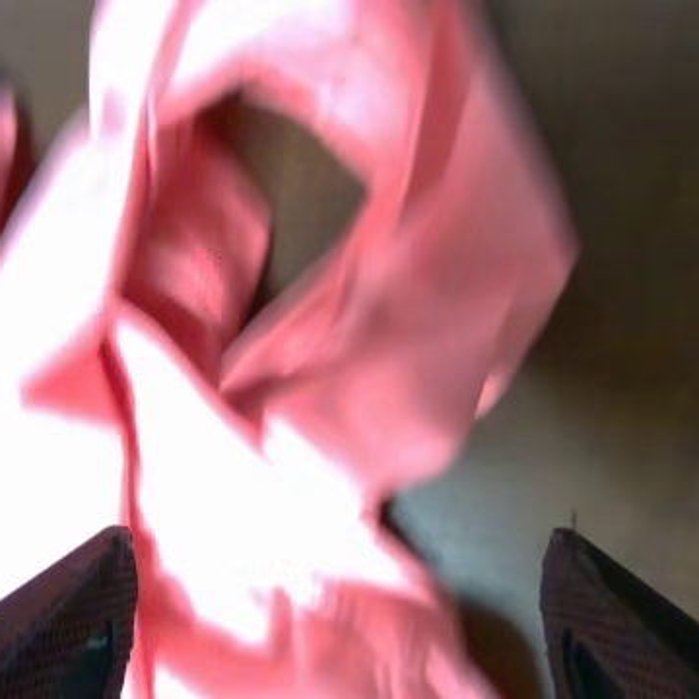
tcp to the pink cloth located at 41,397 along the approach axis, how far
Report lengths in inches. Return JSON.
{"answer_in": 2.6}
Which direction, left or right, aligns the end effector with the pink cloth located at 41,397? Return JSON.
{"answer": "left"}
